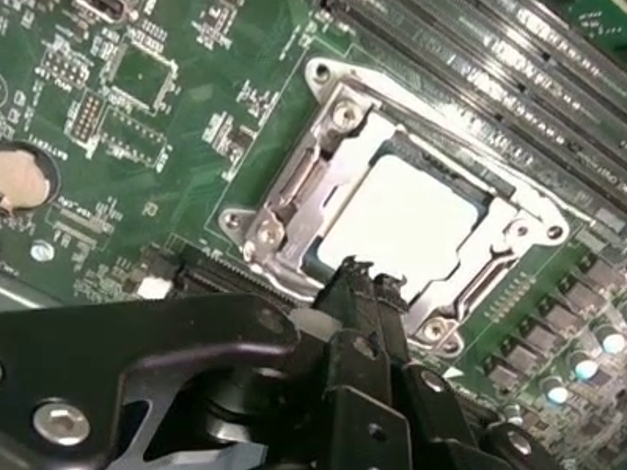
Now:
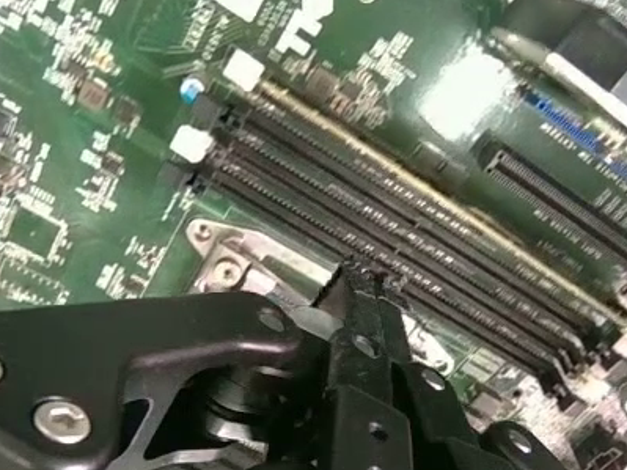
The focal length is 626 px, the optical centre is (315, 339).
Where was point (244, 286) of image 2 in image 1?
[364, 131]
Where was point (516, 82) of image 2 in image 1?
out of view
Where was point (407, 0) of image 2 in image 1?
out of view
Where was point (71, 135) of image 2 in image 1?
out of view
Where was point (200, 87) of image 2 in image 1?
out of view
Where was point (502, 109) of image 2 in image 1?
out of view
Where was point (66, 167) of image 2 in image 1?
out of view
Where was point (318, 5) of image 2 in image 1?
out of view
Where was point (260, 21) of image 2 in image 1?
out of view
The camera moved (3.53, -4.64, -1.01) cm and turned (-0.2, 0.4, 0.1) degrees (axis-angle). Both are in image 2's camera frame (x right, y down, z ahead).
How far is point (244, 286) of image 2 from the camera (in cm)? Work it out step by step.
In image 1: (364, 131)
Lens distortion: small
With the camera's turn undone = (364, 131) rotated by (0.2, -0.4, -0.1) degrees = (359, 129)
Disparity in y = 129 - 286 = -157 px
Pixels from centre = 129 - 339 = -210 px
Depth = (focal length * move down - pixels from centre * move ahead) / disparity = (626 * (-4.64) - (-210) * (-1.01)) / (-157) = (-2904.64 - 212.1) / (-157) = -3116.74 / (-157) = 19.9 cm
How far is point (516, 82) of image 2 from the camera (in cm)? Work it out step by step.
In image 1: out of view, so can't triangulate
Depth: about 16.9 cm
